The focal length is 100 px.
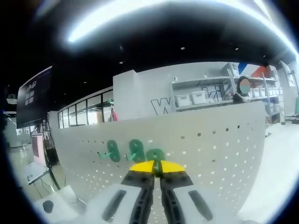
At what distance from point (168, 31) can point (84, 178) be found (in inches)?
89.66

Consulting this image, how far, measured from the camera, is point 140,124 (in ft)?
0.514

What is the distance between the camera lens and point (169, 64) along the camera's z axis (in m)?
2.655

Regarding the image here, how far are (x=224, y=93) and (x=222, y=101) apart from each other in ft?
1.897

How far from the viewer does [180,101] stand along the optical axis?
76.85 inches

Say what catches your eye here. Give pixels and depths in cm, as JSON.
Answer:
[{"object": "mounted hooks", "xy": [114, 152], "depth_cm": 16.7}, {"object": "plate", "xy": [215, 149], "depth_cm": 13.2}]

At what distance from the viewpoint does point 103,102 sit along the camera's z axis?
376.8 cm

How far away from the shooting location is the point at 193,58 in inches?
93.13

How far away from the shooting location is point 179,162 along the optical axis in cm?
14.3

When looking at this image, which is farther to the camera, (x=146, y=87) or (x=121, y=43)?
(x=146, y=87)

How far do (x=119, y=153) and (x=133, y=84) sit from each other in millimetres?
2729

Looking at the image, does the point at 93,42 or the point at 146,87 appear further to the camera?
the point at 146,87

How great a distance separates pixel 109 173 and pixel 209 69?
3.143m

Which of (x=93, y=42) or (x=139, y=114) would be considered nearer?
(x=93, y=42)

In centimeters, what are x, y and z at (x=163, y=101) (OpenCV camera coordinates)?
(20.1, -35.8, 267.7)

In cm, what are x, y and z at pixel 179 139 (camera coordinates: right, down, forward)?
(3.6, 3.8, 14.4)

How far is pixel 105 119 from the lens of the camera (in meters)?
3.716

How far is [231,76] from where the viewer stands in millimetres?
1705
